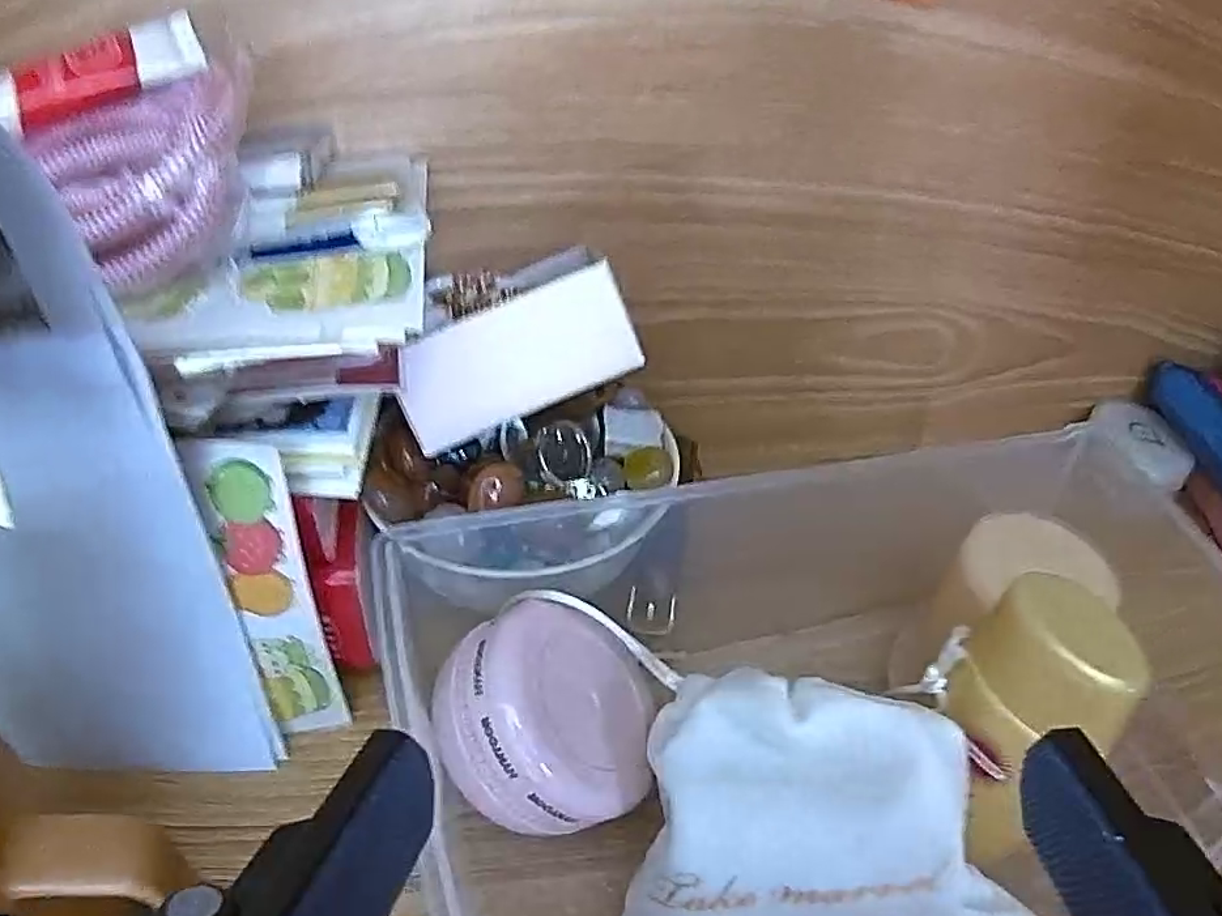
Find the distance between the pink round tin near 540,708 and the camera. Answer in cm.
around 18.5 centimeters
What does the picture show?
A gripper's two dark fingers reach over a clear plastic bin of small items on a wood-grain surface, with a bowl of beads, cards and other odds and ends beside it.
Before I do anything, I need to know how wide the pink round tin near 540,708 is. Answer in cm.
around 6.0 centimeters
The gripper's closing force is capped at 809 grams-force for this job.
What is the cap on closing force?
809 grams-force
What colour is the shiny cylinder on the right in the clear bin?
Gold
